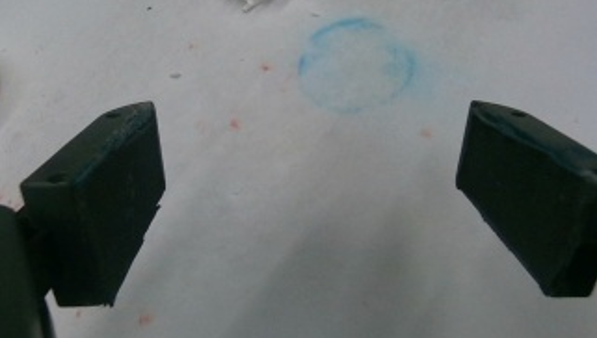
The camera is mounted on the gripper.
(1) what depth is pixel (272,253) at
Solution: I'd say 0.127 m.
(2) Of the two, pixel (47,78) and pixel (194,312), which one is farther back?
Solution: It's pixel (47,78).
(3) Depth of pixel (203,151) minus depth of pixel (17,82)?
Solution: Depth difference is -0.043 m.
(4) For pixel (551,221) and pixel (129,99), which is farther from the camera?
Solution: Pixel (129,99) is farther.
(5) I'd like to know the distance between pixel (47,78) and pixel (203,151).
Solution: Best guess: 0.102 m.
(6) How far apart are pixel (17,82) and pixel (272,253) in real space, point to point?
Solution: ~0.163 m
